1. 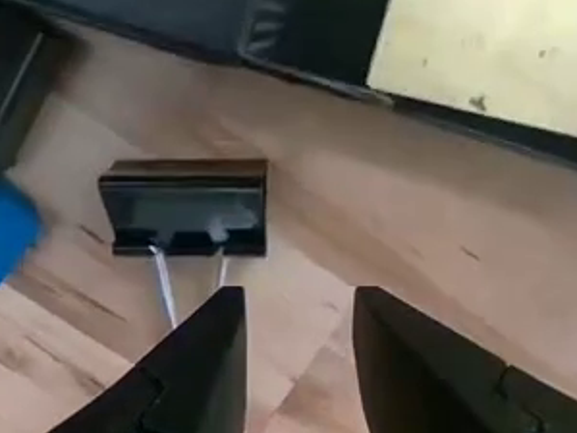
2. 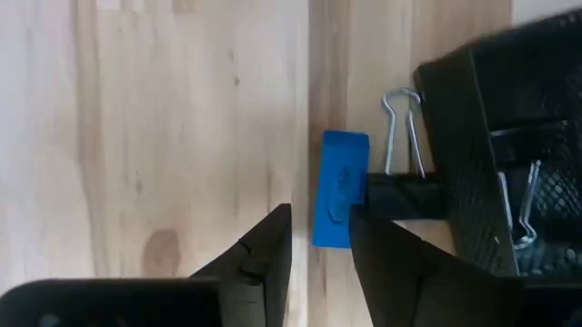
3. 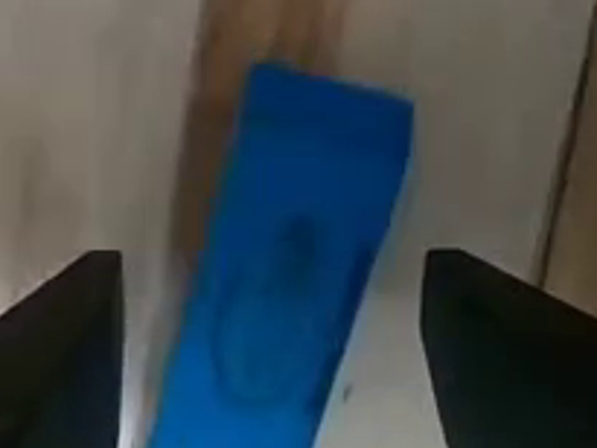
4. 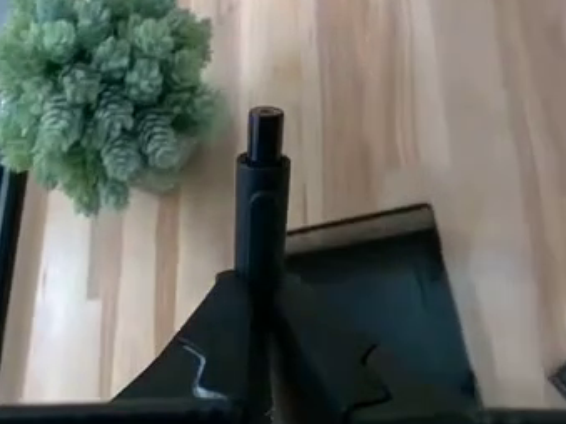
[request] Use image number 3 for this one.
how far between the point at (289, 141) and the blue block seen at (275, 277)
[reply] 1.6 centimetres
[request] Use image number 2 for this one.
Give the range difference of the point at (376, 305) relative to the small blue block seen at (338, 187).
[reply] -4.2 centimetres
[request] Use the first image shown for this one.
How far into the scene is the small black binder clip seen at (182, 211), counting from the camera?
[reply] 12.3 centimetres
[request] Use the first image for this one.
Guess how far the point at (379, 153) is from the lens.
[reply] 13.0 centimetres
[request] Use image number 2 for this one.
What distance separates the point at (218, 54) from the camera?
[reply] 12.2 centimetres
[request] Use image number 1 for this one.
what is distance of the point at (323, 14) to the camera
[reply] 12.1 centimetres
